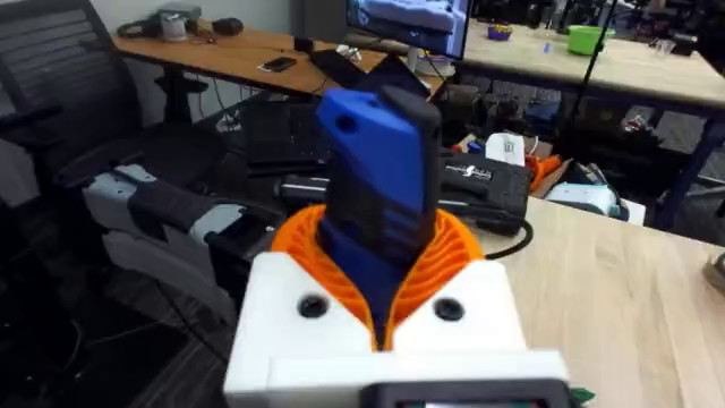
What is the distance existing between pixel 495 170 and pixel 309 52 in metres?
1.267

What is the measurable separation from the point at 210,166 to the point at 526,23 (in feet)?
9.647

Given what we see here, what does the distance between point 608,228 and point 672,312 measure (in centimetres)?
20.6

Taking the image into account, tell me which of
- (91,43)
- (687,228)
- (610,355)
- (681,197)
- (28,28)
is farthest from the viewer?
(687,228)

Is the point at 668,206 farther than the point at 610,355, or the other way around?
the point at 668,206

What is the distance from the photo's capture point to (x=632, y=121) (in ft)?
8.818

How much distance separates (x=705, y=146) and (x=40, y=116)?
102.93 inches

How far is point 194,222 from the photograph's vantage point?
40.2 cm

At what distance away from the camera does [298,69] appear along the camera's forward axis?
1.640 metres

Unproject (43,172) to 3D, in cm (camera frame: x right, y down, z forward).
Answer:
(-99.5, -7.6, 126.9)

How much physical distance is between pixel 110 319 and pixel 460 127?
219.6 centimetres

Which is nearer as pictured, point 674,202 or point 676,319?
point 676,319

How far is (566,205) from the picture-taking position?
2.847ft

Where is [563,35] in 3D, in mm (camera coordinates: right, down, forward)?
(1249, -1033, 2638)

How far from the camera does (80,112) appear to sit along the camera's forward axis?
1.562 m

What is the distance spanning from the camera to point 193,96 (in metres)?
2.553

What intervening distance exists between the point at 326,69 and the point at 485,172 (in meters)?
1.016

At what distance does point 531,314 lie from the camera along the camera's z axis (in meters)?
0.612

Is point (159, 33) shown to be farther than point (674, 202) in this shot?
No

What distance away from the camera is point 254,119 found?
1.056 meters

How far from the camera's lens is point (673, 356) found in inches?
22.67

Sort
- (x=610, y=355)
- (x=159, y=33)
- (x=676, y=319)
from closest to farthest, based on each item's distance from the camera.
(x=610, y=355) < (x=676, y=319) < (x=159, y=33)

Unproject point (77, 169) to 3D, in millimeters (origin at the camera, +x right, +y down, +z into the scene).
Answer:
(-1071, -104, 1527)
